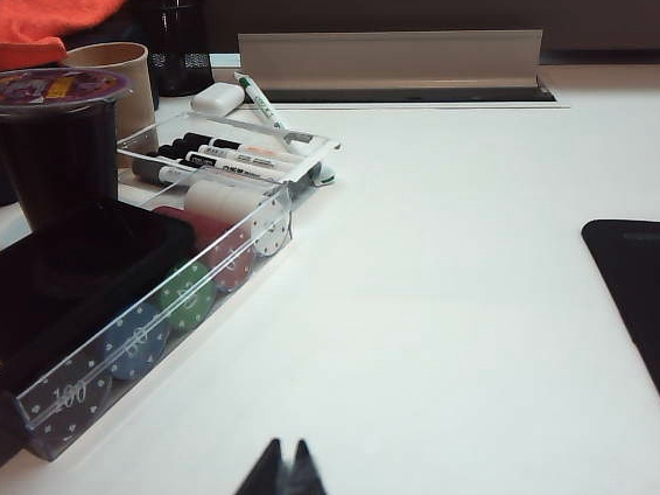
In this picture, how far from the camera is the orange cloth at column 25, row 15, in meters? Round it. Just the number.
0.48
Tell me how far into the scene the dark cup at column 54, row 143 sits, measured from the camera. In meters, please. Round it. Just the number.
0.29
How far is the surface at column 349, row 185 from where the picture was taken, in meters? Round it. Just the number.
0.44
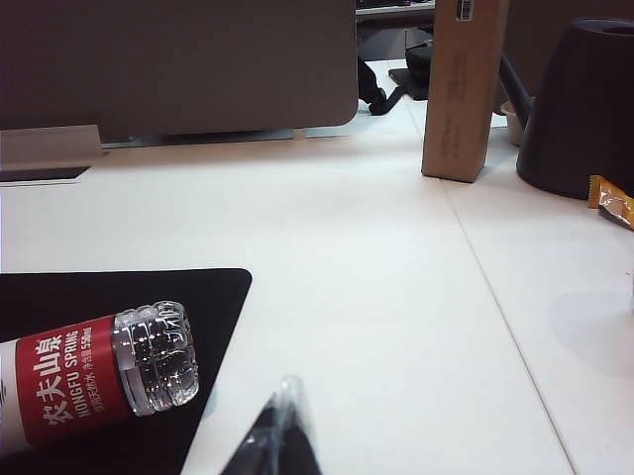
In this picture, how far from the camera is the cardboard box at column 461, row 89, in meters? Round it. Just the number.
0.51
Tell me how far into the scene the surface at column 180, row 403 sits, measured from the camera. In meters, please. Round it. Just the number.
0.27
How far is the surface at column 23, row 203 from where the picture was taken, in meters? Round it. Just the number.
0.60
